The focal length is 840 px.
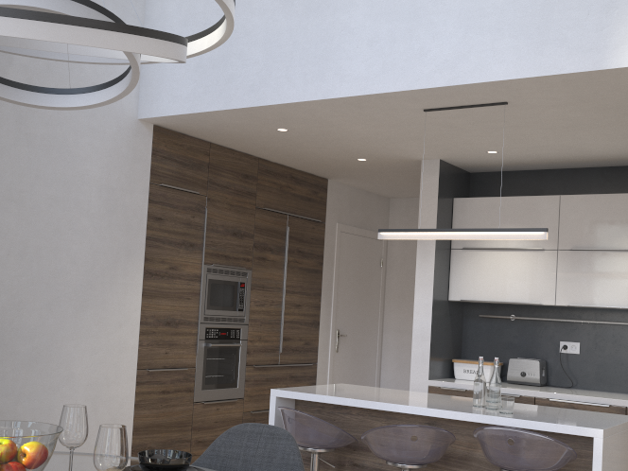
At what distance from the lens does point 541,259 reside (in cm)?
611

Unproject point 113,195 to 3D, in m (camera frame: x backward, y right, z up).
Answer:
(-5.35, -1.28, 0.26)

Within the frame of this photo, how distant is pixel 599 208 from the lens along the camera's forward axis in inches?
233

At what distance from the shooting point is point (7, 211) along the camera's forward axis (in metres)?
4.68

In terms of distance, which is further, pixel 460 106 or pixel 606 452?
pixel 460 106

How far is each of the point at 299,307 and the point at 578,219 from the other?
2428 mm

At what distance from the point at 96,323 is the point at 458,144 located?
8.78 ft

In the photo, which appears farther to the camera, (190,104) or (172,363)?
(172,363)

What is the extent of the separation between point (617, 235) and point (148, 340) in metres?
3.30

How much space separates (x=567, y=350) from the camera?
20.4ft

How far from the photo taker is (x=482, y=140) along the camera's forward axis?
18.4 ft

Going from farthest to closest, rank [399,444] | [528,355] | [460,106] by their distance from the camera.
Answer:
[528,355] > [460,106] > [399,444]

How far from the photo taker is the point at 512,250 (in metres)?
6.23

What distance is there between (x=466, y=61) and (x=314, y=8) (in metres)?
1.04

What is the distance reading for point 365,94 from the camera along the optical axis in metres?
4.62

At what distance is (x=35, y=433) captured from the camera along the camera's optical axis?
7.29ft

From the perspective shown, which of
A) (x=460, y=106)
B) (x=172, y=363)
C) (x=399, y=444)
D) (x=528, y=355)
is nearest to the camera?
(x=399, y=444)

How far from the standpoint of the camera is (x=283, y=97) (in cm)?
492

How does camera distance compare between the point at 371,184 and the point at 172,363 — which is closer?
the point at 172,363

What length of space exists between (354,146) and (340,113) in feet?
3.12

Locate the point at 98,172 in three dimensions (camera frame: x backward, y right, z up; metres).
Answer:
(-5.26, -1.35, 0.39)

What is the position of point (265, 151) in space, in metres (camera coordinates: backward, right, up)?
(-6.43, -0.37, 0.64)

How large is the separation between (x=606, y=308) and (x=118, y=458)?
4.84m
